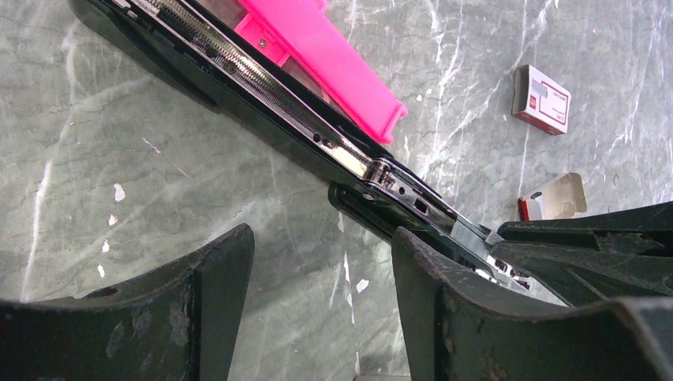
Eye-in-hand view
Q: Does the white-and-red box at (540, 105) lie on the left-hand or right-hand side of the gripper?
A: The white-and-red box at (540, 105)? right.
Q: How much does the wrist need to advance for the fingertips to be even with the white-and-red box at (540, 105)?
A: Roughly 150 mm.
